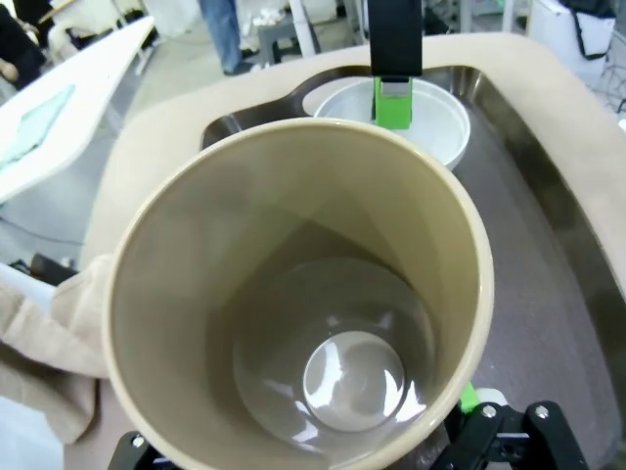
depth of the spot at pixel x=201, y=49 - 94 in
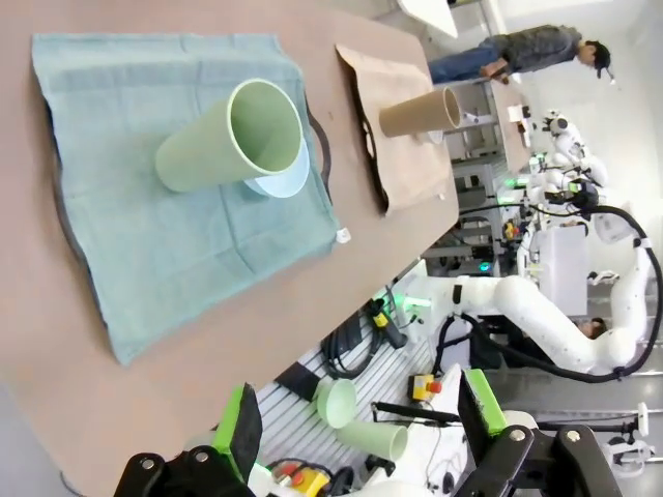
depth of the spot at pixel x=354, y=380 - 37 in
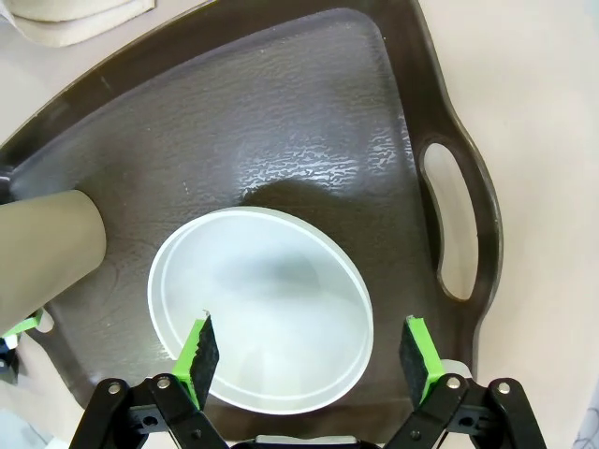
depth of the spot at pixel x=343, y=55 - 6 in
